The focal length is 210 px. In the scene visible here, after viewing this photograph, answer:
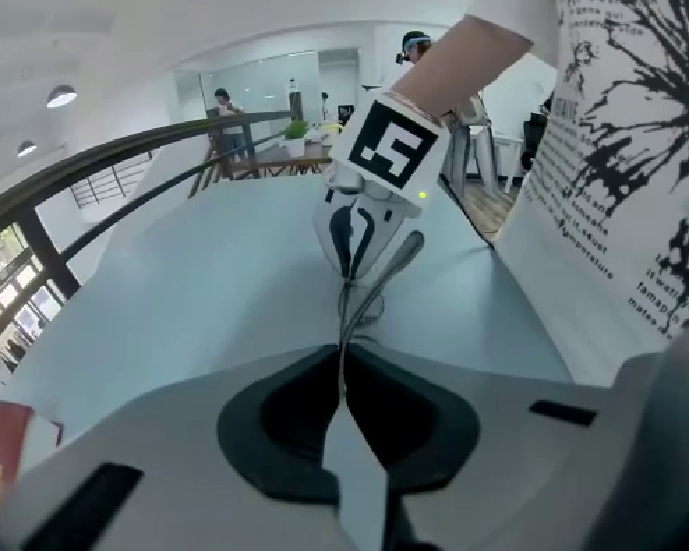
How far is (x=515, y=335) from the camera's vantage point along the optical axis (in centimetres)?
20.1

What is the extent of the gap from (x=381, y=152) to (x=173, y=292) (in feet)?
1.145

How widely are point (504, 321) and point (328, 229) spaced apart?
0.235 meters

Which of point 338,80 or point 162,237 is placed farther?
point 338,80

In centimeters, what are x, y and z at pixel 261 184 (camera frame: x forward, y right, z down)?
(64.2, -28.5, -30.4)

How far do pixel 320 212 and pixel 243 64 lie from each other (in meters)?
6.188

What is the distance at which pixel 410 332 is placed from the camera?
221 mm

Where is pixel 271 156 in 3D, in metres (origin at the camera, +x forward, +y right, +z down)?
(1.203, -0.488, -0.774)

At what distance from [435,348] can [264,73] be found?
19.850 feet

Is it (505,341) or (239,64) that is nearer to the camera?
(505,341)

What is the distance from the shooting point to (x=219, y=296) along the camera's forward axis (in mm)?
272

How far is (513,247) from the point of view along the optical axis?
0.265 meters

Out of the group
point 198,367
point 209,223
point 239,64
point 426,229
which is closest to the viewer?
point 198,367

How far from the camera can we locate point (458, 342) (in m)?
0.206

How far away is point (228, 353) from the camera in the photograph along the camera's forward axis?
0.684 ft

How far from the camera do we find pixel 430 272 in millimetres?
287

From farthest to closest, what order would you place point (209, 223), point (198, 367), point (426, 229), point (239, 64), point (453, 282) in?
point (239, 64) → point (209, 223) → point (426, 229) → point (453, 282) → point (198, 367)

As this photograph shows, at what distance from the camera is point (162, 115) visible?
2.625 m

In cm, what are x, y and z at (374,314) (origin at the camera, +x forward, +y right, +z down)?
(24.2, 3.4, 4.5)

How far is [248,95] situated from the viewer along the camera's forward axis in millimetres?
3672

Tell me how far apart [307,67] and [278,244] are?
5.623 meters

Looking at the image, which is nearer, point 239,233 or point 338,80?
point 239,233

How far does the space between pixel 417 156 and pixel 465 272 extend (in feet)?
0.682
